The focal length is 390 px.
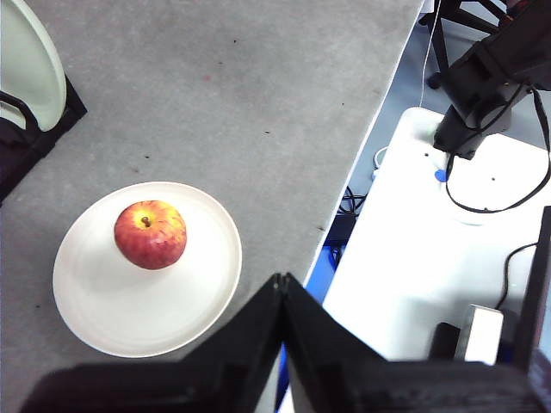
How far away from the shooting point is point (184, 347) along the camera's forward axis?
41.4cm

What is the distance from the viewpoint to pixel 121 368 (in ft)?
0.18

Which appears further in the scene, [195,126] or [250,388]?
[195,126]

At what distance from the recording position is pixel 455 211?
0.51 meters

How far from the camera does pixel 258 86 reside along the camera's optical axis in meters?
0.58

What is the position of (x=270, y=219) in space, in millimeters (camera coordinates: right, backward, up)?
(-14, -484, -16)

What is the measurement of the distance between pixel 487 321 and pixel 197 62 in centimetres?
51.2

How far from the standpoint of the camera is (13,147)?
50.1 cm

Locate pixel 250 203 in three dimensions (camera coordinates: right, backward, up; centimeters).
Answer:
(-3.9, -49.3, 0.5)

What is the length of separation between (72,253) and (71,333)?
0.279ft

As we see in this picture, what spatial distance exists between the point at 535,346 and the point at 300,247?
245 millimetres

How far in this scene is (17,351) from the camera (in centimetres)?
40.4

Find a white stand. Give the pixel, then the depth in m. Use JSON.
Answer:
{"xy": [422, 259], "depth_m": 0.474}

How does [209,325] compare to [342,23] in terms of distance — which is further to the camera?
[342,23]

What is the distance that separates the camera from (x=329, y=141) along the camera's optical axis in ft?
1.77

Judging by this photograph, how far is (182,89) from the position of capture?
57.2 centimetres

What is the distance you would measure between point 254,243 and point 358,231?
0.13 meters

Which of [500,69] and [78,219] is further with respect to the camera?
[78,219]
